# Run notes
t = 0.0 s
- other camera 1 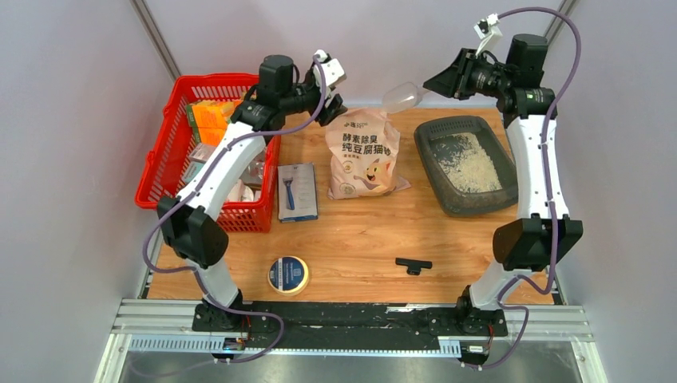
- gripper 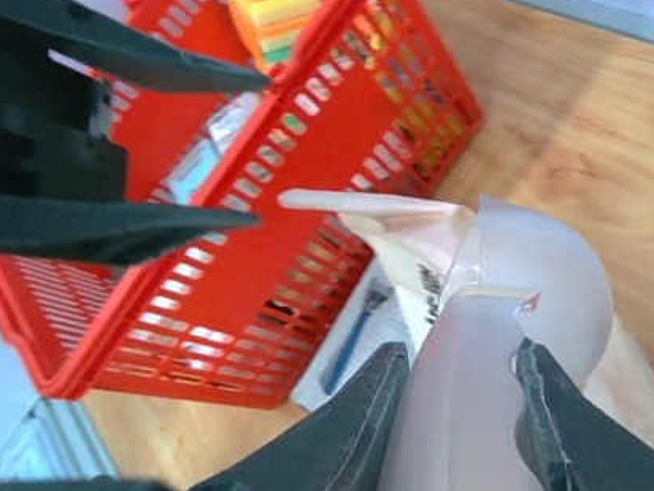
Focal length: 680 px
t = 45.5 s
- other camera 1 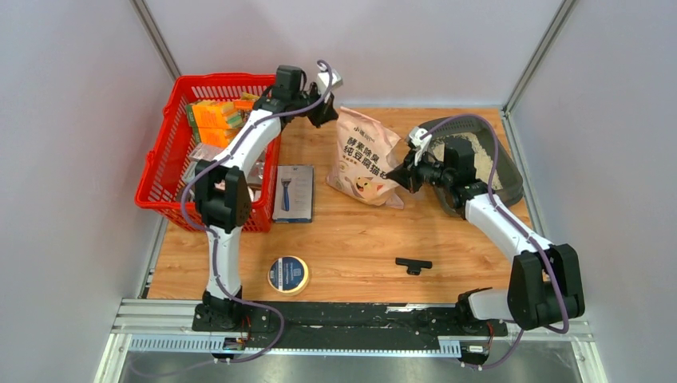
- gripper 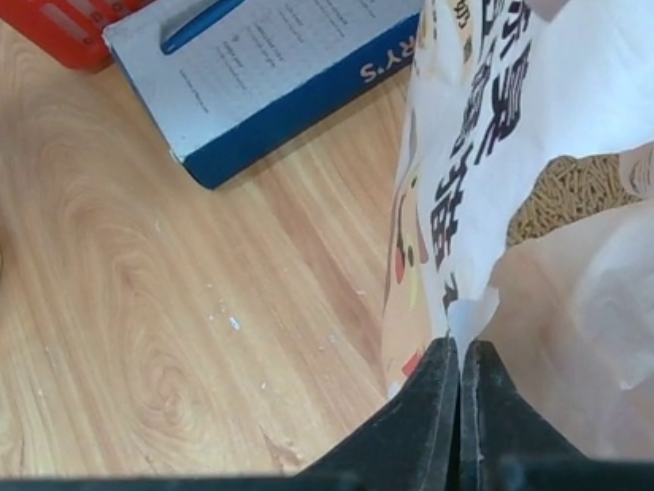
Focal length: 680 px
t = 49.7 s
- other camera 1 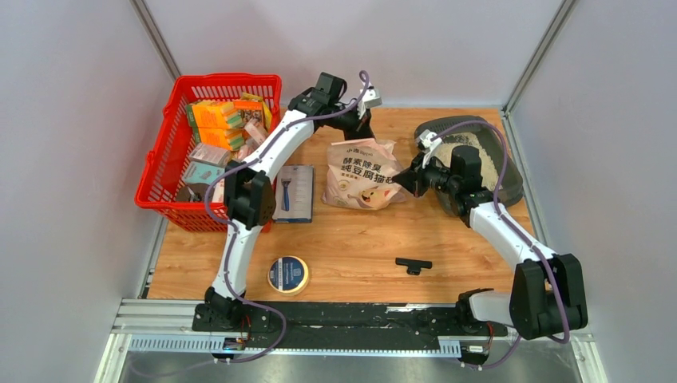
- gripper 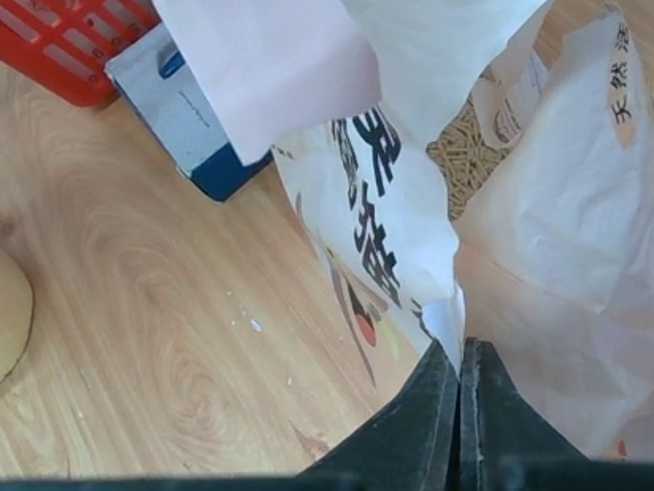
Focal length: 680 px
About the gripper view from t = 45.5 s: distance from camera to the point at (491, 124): 5.6 inches.
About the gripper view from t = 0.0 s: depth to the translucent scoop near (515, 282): 6.6 inches.
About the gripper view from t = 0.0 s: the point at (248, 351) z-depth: 25.5 inches.
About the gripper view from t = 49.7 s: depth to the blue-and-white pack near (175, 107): 16.1 inches.
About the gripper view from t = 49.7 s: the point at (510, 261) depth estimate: 5.0 inches.
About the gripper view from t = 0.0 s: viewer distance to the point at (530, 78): 27.0 inches.
